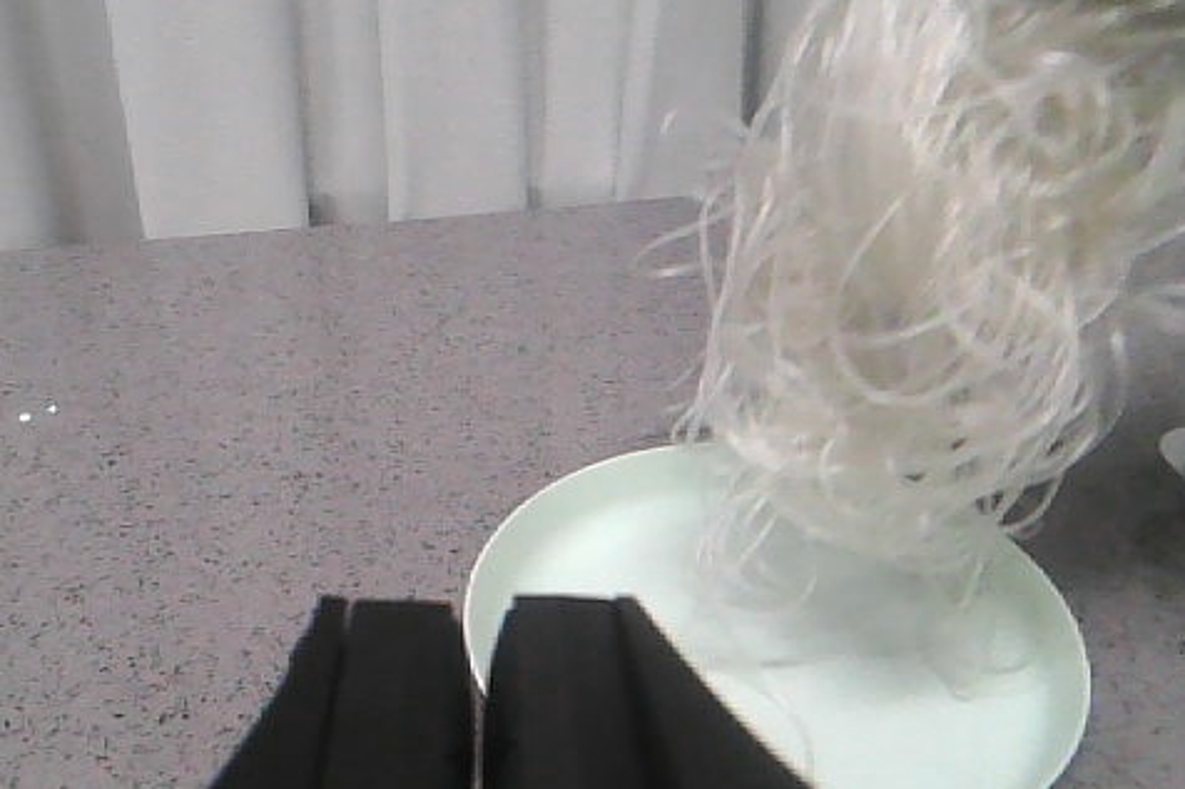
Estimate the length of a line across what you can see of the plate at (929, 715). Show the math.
True size ≈ 18.3 cm
Opposite edges: (509, 518), (1076, 745)
Size in the image = √((1076 - 509)² + (745 - 518)²) = 611 px
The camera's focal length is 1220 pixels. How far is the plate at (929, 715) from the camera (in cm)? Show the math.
Distance from the camera = focal length × true size / size in the image = 1220 × 18.3 / 611 = 36.5 cm
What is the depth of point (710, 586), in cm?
41.5
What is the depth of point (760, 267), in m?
0.34
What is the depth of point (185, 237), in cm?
69.3
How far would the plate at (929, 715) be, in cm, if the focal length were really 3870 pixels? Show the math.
Distance from the camera = focal length × true size / size in the image = 3870 × 18.3 / 611 = 115.9 cm
